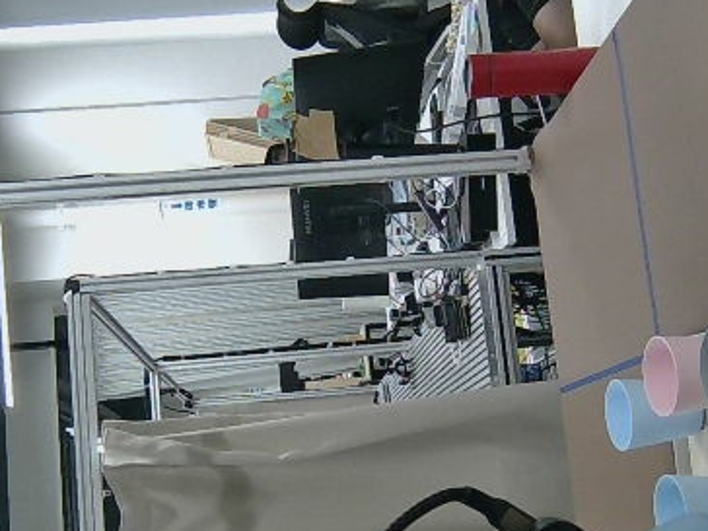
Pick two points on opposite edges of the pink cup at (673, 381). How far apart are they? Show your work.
Actual span ≈ 6.9 cm
Edge pixels: (672, 338), (674, 413)
Apparent span = √((674 - 672)² + (413 - 338)²) = 75 px
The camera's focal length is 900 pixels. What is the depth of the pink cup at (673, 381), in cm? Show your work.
Distance = focal length × actual span / apparent span = 900 × 6.9 / 75 = 82.8 cm
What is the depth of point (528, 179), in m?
2.06
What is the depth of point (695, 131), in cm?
91.0
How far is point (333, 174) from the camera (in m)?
1.43
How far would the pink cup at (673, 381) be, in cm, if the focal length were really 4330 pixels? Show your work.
Distance = focal length × actual span / apparent span = 4330 × 6.9 / 75 = 398.4 cm
